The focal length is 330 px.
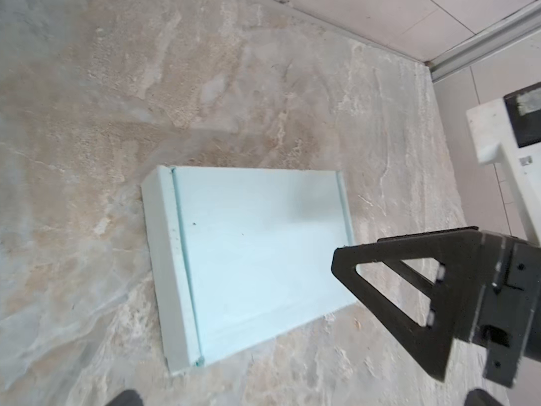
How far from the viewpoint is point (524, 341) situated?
140mm

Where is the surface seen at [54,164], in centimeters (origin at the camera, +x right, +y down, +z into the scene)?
(-11.8, -2.0, 19.8)

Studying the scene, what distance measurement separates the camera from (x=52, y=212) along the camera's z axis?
0.630 ft

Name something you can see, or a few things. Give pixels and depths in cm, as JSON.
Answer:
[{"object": "box", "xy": [254, 254], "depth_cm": 21.7}]

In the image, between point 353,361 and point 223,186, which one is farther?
point 353,361

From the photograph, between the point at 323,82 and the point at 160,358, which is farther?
the point at 323,82

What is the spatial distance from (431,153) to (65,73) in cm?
47.7

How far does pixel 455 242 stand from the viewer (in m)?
0.15

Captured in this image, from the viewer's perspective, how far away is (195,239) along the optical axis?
7.64 inches

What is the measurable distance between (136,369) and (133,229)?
77mm

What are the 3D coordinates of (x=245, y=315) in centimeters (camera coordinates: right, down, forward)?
(-1.5, 6.4, 20.3)

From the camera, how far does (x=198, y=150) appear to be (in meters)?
0.26

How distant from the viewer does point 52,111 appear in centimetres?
20.2

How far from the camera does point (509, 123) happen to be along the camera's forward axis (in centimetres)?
17.5

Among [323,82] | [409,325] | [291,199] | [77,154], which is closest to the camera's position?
[409,325]

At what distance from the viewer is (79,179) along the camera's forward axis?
0.668ft

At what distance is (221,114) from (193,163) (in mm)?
48

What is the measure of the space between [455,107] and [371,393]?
510 millimetres
